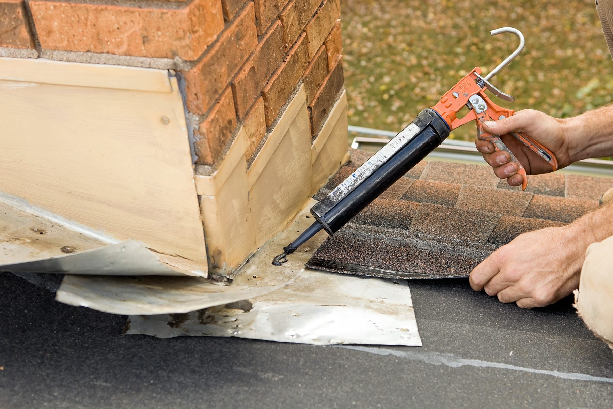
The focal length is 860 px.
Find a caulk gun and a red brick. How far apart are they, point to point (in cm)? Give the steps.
Caulk gun: at (419, 149), depth: about 99.7 cm
Red brick: at (221, 62), depth: about 86.6 cm
Gap across the image: about 23.1 cm
Depth gap = 99.7 - 86.6 = 13.1 cm
Straight-line distance = sqrt(gap across the image^2 + depth gap^2) = sqrt(23.1^2 + 13.1^2) = 26.6 cm
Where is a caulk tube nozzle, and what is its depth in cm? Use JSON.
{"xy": [297, 243], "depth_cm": 99.9}
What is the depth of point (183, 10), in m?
0.797
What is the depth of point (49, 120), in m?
0.881
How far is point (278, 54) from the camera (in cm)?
98.9
